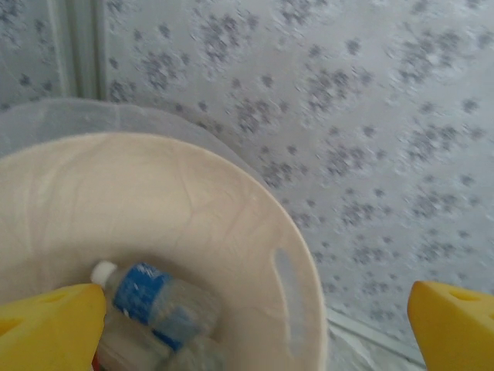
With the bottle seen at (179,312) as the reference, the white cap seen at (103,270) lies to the left in the picture.
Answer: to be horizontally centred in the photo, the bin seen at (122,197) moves right.
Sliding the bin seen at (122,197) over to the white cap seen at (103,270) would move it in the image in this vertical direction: down.
